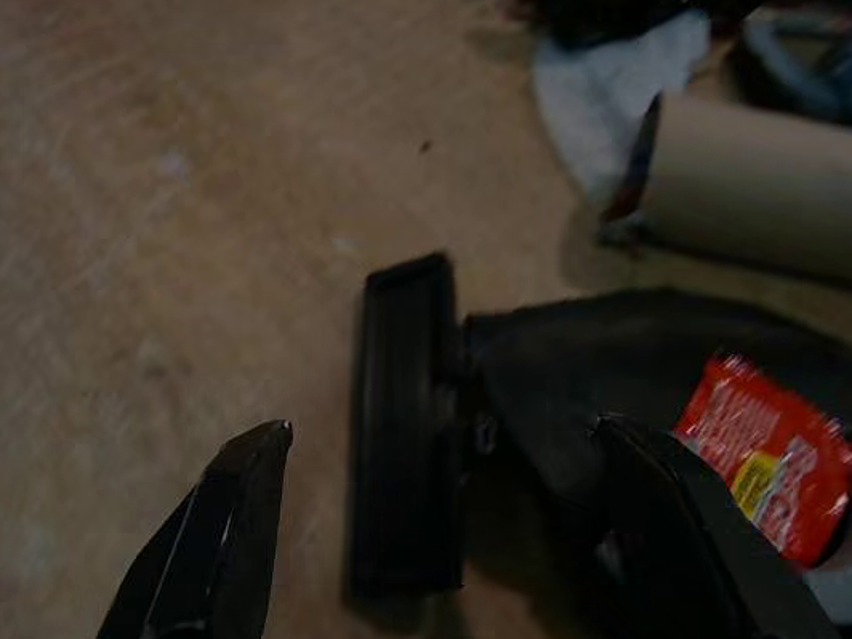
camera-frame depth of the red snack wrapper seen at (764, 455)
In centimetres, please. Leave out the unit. 12.8
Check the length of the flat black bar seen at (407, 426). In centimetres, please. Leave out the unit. 7.6
